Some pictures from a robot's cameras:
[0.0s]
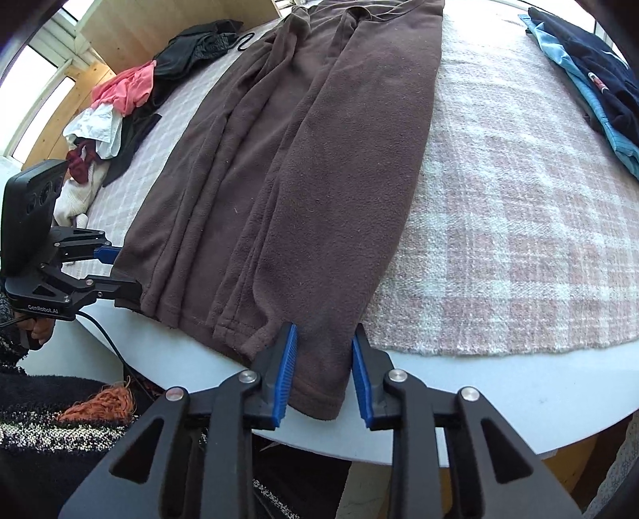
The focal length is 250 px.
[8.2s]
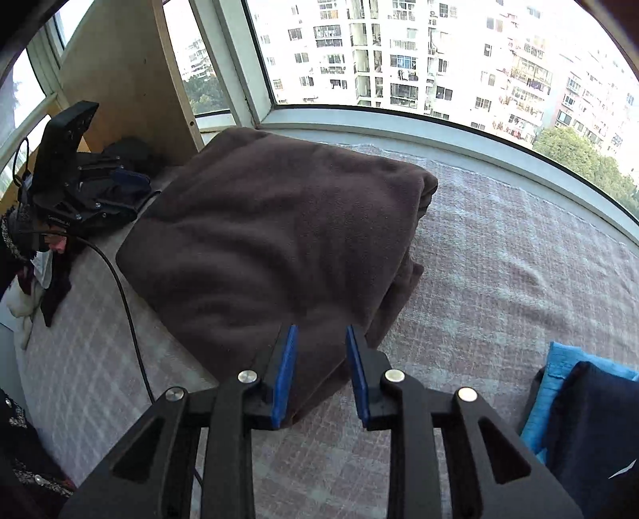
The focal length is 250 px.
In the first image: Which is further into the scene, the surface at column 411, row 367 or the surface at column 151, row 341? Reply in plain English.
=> Between the surface at column 151, row 341 and the surface at column 411, row 367, the one that lies farther from the camera is the surface at column 151, row 341.
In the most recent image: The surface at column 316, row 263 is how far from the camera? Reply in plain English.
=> From the lens, the surface at column 316, row 263 is about 16.6cm away.
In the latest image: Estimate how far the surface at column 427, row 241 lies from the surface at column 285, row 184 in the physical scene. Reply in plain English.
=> The estimated distance from the surface at column 427, row 241 to the surface at column 285, row 184 is 12.6cm.
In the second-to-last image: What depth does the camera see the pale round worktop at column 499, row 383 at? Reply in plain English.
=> The range from the camera to the pale round worktop at column 499, row 383 is 10.0cm.
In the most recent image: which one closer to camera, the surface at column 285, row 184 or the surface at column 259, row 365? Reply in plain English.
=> In the comparison between the surface at column 285, row 184 and the surface at column 259, row 365, the closer to the camera is the surface at column 259, row 365.
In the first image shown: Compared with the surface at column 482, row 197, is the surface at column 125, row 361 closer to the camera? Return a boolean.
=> false
